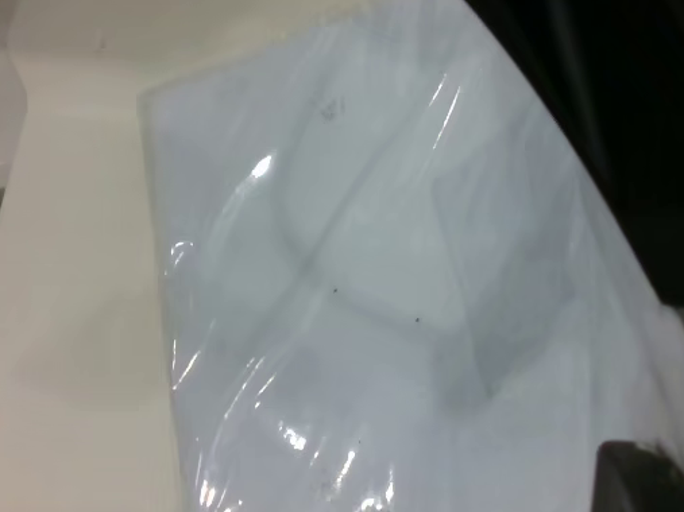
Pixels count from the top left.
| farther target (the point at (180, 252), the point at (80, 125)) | the point at (80, 125) |
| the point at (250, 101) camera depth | 14.3 in |
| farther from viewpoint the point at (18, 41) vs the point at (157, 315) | the point at (18, 41) |
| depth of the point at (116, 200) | 14.1 in |
